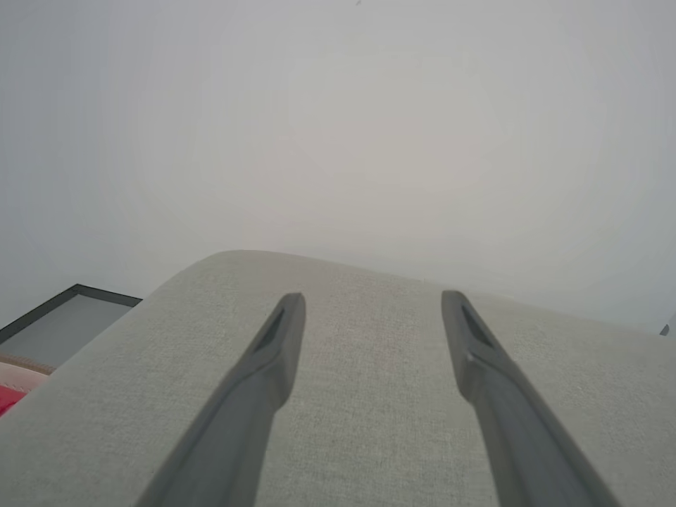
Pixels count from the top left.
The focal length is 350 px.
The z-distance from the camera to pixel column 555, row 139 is 55 cm.
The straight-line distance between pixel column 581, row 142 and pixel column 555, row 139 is 4 cm.
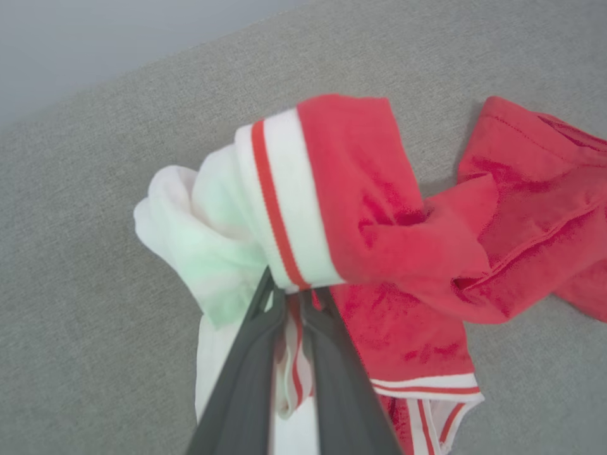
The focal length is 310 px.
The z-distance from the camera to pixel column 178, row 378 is 20 cm.
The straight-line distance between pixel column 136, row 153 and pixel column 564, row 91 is 39 cm.
